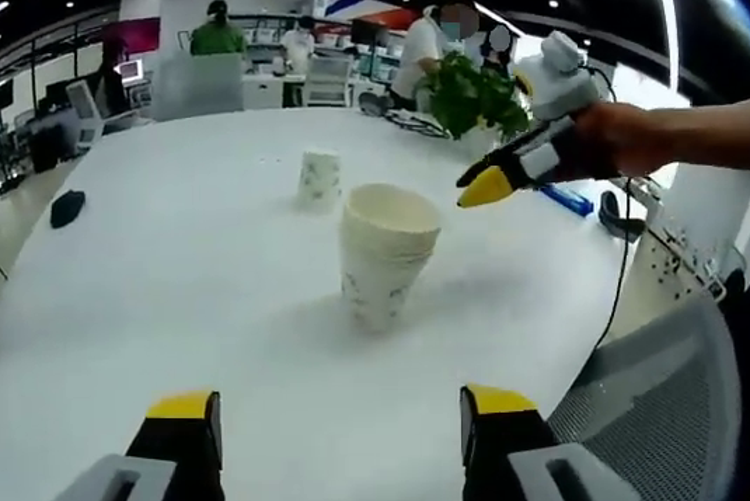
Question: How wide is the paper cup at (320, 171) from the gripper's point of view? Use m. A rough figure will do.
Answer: 0.06 m, roughly.

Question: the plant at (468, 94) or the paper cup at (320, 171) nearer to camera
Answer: That would be the paper cup.

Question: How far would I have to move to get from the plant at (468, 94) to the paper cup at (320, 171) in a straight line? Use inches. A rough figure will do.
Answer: About 21 in apart.

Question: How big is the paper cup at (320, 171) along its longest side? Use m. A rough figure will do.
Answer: Roughly 0.08 m.

